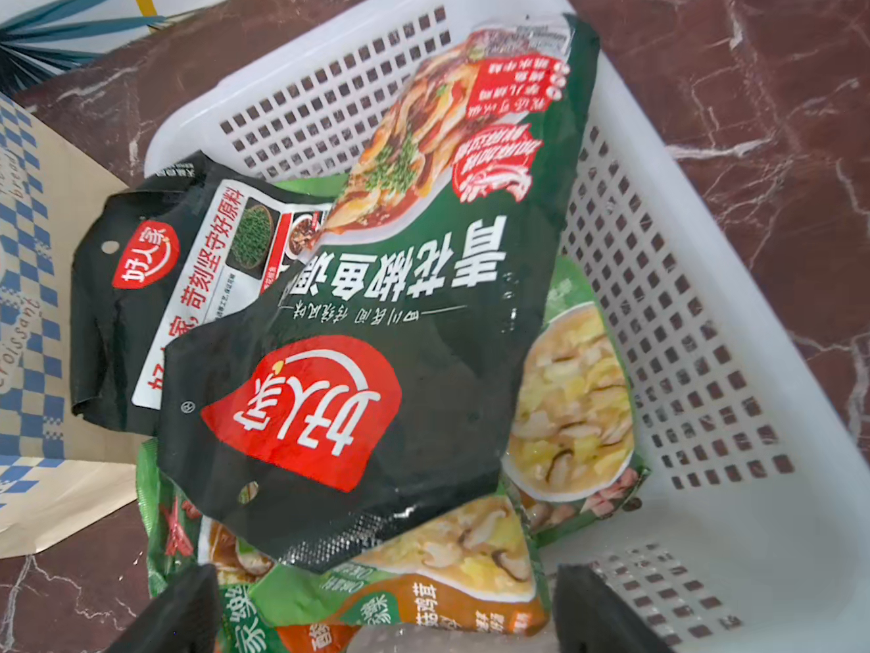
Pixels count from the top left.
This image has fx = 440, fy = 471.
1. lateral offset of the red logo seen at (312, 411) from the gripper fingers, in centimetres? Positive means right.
-2.9
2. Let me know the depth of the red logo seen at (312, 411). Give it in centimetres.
17.2
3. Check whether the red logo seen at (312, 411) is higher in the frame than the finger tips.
yes
